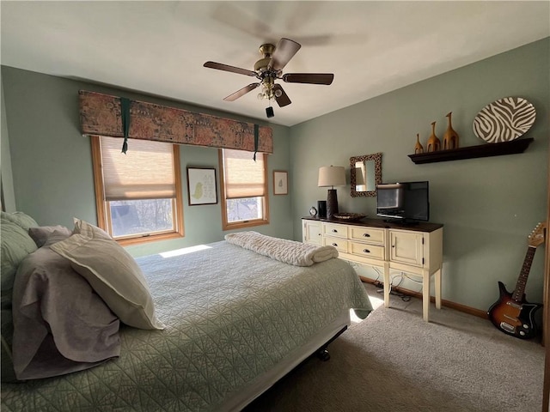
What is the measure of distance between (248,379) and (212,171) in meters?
2.71

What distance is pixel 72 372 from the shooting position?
764mm

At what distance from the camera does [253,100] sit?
9.78ft

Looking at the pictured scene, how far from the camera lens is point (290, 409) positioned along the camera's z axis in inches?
55.4

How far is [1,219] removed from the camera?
1.11 metres

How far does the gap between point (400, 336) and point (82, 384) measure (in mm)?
2319

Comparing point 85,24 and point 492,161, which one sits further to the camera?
point 492,161

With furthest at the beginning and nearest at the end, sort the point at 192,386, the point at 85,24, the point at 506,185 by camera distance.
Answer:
the point at 506,185, the point at 85,24, the point at 192,386

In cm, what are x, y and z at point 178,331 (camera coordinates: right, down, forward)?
(-43, 56, 99)

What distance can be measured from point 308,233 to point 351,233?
0.73 metres

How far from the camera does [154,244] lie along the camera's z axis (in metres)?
2.86

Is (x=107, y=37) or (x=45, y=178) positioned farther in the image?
(x=45, y=178)

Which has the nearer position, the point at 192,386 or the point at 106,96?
the point at 192,386

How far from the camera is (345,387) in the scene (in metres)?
1.55

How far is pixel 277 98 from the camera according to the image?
201 centimetres

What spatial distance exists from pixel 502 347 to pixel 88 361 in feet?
9.38

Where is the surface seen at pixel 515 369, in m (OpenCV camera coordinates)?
(1.78, 1.21, 1.64)

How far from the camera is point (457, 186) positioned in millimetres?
2400

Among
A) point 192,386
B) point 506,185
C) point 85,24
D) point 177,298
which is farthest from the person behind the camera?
point 506,185

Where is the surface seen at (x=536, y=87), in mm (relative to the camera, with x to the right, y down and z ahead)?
(2293, -1043, 1943)

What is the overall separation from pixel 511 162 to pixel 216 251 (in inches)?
117

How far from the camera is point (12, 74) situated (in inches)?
80.8

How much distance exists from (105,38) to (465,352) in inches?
151
